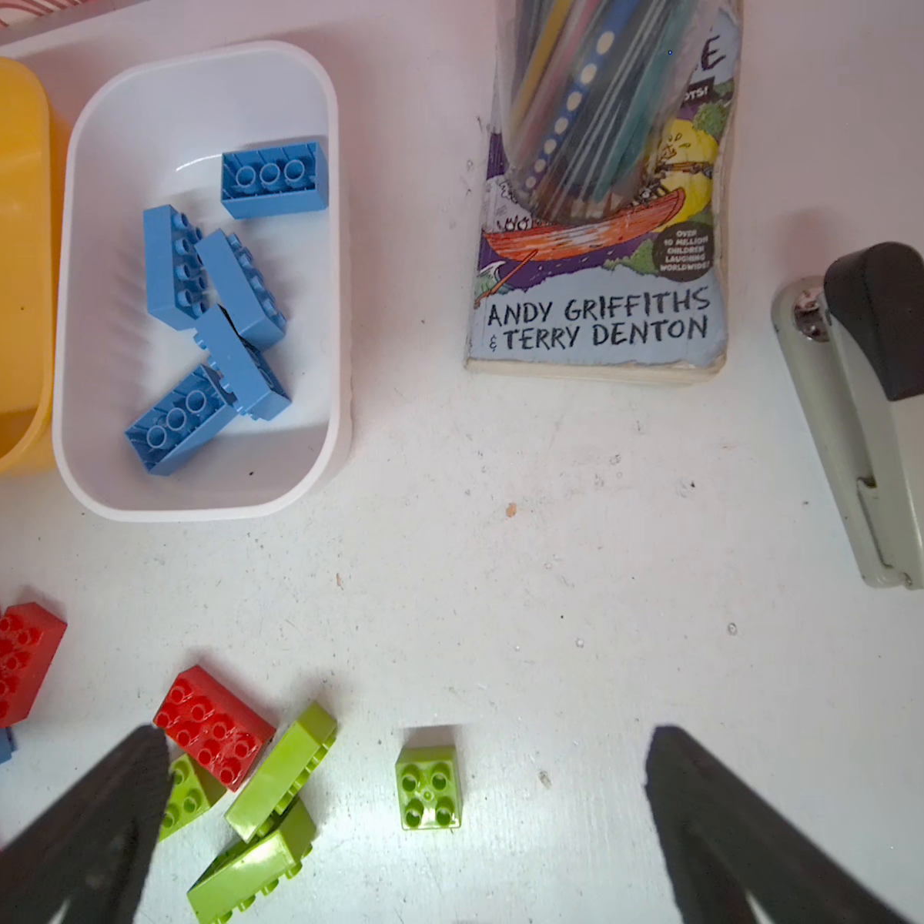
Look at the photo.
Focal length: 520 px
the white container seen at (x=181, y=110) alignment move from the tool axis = Left: 132 mm, up: 124 mm
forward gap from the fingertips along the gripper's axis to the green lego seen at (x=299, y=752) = 120 mm
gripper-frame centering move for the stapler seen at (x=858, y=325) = Right: 208 mm, up: 34 mm
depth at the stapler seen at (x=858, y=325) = 232 mm
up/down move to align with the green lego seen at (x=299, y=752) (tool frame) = Down: 166 mm
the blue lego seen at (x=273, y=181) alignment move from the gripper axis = Left: 75 mm, up: 88 mm
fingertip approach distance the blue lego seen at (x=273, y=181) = 296 mm
